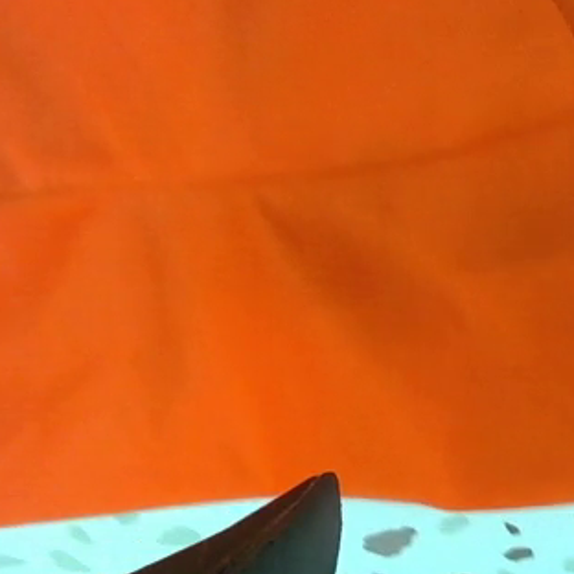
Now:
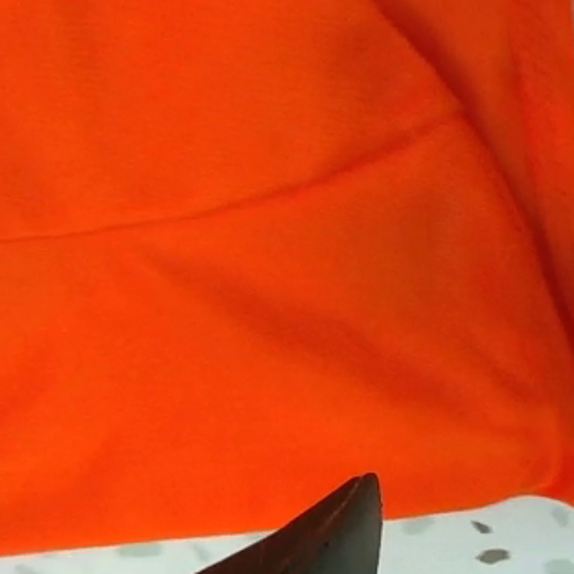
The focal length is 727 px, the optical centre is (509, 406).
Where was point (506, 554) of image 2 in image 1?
[530, 552]
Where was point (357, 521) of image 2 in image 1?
on the gripper
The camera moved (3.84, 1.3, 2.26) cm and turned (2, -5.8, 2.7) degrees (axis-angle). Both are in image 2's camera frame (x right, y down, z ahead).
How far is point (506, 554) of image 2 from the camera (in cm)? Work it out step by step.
Same point in image 1: (530, 552)
Lens distortion: small
Without the rotation = (530, 552) rotated by (-2, 5.8, -2.7) degrees = (612, 577)
Disparity in x = 612 − 506 = 106 px
Pixels from centre = 612 − 509 = 103 px
Depth = (focal length × move right − pixels from centre × move ahead) / disparity = (727 × 3.84 − 103 × 2.26) / 106 = (2791.68 − 232.78) / 106 = 2558.9 / 106 = 24.1 cm
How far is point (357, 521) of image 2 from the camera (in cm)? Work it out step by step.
Same point in image 1: it moves with the camera, so can't triangulate
Depth by eye ≈ 12.8 cm
